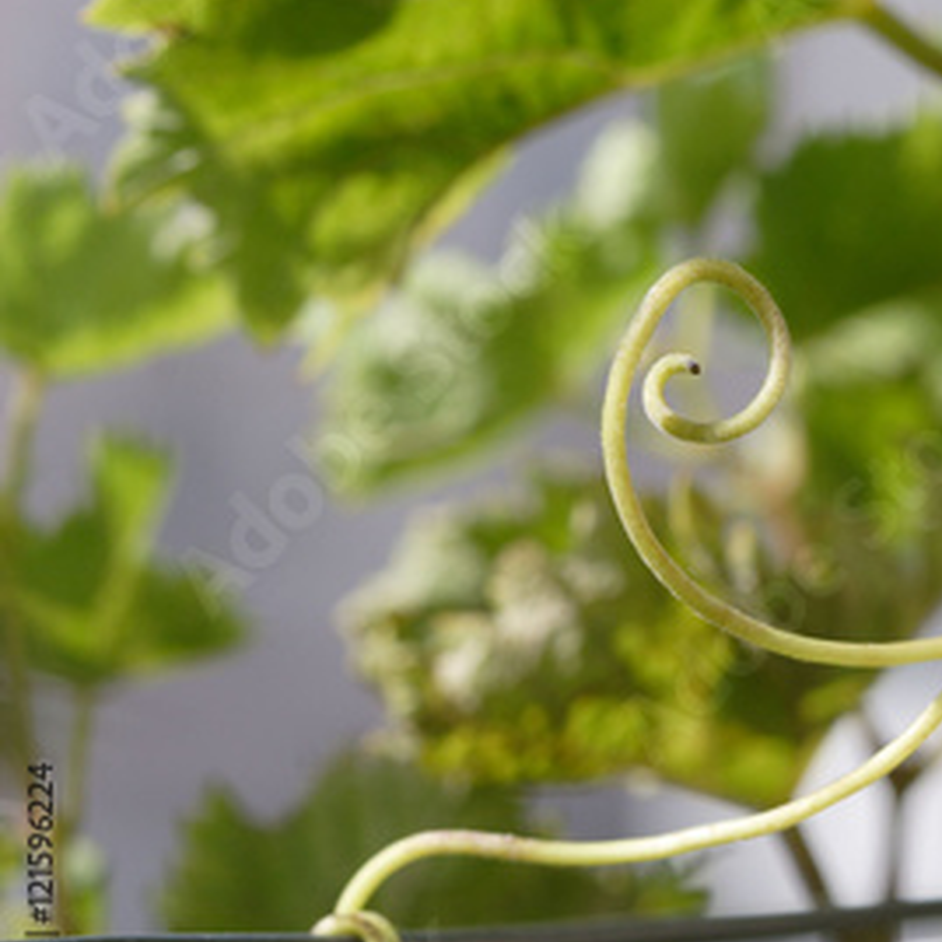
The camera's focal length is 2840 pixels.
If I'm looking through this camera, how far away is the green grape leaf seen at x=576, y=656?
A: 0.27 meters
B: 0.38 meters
A

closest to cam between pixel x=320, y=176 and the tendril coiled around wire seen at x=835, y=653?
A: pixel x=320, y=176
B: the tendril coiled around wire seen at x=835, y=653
B

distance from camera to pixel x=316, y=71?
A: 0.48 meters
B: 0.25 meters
B

